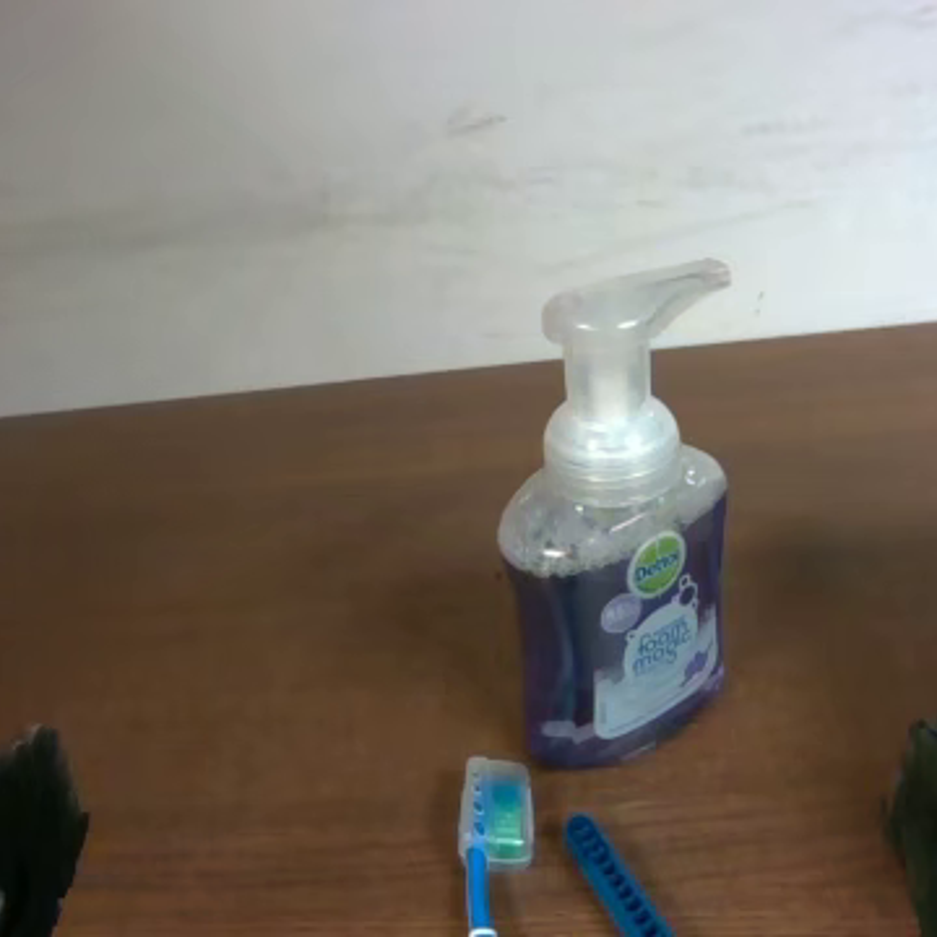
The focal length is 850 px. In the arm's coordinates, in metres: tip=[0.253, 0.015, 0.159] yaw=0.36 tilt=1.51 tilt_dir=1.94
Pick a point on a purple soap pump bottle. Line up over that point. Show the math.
Purple soap pump bottle: pixel (612, 519)
Going straight down, the gripper lands: below the image
Offset right in the image ≈ 0.029 m
Offset up in the image ≈ 0.148 m
Image right, in the arm's axes = (cos(yaw), sin(yaw)) = (cos(0.36), sin(0.36)) = (0.936, 0.352)
Image up, in the arm's axes = (-sin(yaw), cos(yaw)) = (-0.352, 0.936)
Move = offset right × image right + offset up × image up = 0.029 × (0.936, 0.352) + 0.148 × (-0.352, 0.936) = (-0.025, 0.149) m
Target = tip + move = (0.253, 0.015) + (-0.025, 0.149) = (0.228, 0.164) m
Length of the move = √((-0.025)² + 0.149²) = 0.151 m
Lined up before moving (within 0.02 m)? 0.151 ≥ 0.02, so no
